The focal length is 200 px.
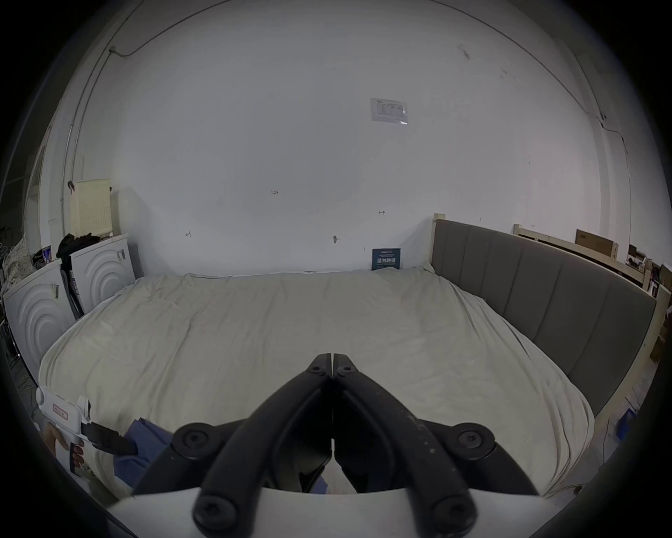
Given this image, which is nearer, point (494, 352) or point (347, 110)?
point (494, 352)

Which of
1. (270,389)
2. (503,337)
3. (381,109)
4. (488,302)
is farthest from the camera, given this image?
(381,109)

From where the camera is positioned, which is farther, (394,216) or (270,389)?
(394,216)

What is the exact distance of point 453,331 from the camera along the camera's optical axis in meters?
0.516

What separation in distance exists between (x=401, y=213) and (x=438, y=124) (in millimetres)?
665

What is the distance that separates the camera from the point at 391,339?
527 mm

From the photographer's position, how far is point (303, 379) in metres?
0.081

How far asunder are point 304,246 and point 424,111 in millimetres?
1158

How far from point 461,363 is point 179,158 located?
175.5 cm

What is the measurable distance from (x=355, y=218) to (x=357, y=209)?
0.048 metres

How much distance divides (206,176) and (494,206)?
1966mm

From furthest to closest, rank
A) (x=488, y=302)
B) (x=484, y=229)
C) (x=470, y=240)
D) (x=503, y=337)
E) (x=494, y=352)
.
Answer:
(x=470, y=240) > (x=484, y=229) > (x=488, y=302) > (x=503, y=337) > (x=494, y=352)

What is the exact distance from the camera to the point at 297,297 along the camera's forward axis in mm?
797

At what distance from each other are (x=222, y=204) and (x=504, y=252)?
4.623ft

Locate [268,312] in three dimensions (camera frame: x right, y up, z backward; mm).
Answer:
(-244, -155, -680)

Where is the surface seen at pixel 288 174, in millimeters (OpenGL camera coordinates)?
(-271, 532, -1017)

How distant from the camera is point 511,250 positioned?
48.3 centimetres

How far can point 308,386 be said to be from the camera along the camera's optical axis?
0.075 meters

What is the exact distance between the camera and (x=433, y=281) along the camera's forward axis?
900 mm

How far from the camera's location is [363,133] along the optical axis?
957 millimetres

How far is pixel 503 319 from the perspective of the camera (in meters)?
0.483

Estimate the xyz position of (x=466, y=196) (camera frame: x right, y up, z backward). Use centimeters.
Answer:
(86.0, 48.3, -108.1)
